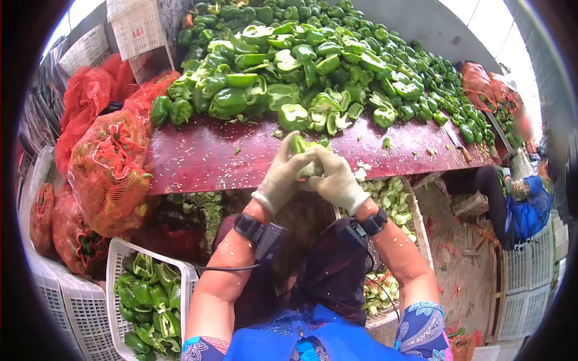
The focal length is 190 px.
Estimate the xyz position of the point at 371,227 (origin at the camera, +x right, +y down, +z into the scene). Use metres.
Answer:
(0.129, 0.092, 0.305)

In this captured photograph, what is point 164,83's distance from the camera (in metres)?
0.528

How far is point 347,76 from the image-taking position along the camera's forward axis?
2.050ft

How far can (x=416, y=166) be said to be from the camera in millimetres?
591

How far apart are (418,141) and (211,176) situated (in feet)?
2.579

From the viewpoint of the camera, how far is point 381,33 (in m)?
0.719

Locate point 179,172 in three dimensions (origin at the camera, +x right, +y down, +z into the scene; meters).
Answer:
(-0.341, -0.012, 0.450)

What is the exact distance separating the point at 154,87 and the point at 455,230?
6.003 ft

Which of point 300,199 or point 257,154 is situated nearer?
point 257,154

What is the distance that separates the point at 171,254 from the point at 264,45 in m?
0.913

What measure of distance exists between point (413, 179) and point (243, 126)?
91.0cm

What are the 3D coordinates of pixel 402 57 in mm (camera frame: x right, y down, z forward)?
(577, -661, 752)

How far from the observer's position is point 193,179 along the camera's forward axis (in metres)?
0.447

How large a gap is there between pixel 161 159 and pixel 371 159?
67.1 cm

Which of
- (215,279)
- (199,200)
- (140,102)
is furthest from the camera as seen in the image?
(199,200)

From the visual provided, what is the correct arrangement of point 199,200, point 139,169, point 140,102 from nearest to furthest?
1. point 139,169
2. point 140,102
3. point 199,200

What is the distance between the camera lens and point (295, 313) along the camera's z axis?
324 millimetres

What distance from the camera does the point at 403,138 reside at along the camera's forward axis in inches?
25.58

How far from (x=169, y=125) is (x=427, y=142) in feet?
3.408

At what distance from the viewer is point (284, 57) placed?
0.521 meters

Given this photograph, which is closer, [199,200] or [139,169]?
[139,169]

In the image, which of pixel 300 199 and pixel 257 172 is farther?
pixel 300 199

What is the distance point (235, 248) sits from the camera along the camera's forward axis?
0.287m
